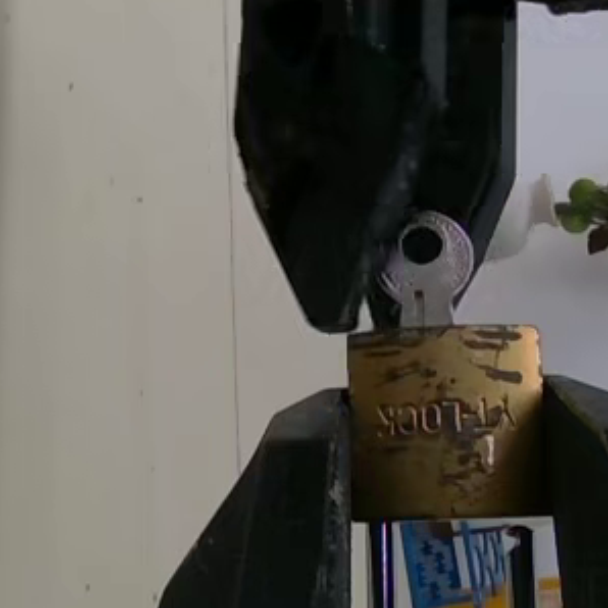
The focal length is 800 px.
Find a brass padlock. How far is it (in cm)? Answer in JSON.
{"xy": [447, 421], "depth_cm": 9.5}
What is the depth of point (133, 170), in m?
0.299
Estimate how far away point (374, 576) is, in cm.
10.1
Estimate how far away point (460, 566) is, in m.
0.557
